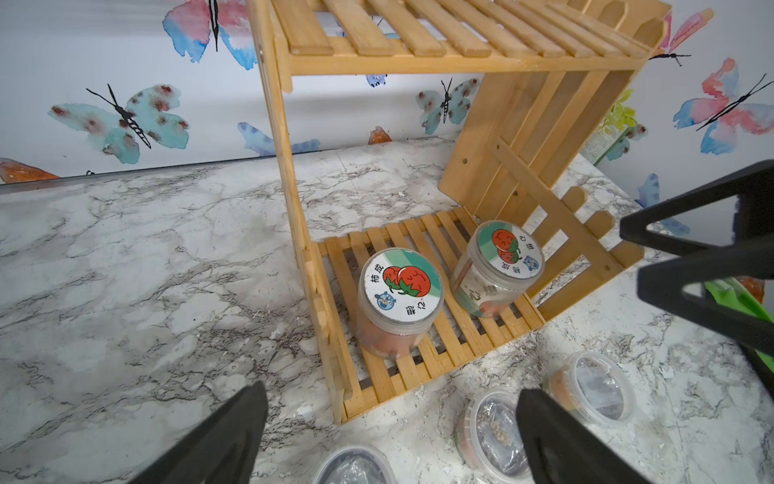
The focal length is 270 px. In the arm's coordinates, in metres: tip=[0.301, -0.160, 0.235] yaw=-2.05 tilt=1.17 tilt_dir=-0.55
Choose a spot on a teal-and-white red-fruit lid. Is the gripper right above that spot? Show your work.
Teal-and-white red-fruit lid: pixel (401, 279)
Where the gripper would land: (358, 449)
Gap right in the image ≈ 0.030 m
Gap up in the image ≈ 0.123 m
Image right, in the arm's axes = (cos(yaw), sin(yaw)) = (cos(-2.05), sin(-2.05)) = (-0.461, -0.887)
Image up, in the arm's axes = (-sin(yaw), cos(yaw)) = (0.887, -0.461)
Move = gap right × image right + gap up × image up = 0.030 × (-0.461, -0.887) + 0.123 × (0.887, -0.461) = (0.095, -0.083) m
Goal = tip + move = (0.301, -0.160) + (0.095, -0.083) = (0.396, -0.243) m
Distance to move = √(0.095² + (-0.083)²) = 0.126 m
Lined up (within 0.02 m)? 0.126 ≥ 0.02, so no
